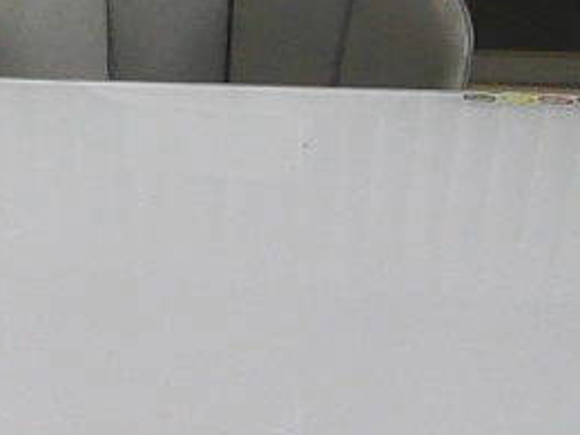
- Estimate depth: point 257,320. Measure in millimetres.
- 534 millimetres.
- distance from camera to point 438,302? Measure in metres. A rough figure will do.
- 0.56 metres.
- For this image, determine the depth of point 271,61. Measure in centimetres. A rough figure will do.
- 115 centimetres.
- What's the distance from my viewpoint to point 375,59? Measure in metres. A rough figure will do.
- 1.09 metres.
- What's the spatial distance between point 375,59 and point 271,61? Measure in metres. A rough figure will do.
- 0.12 metres.
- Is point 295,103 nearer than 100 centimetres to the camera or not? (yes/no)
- Yes.
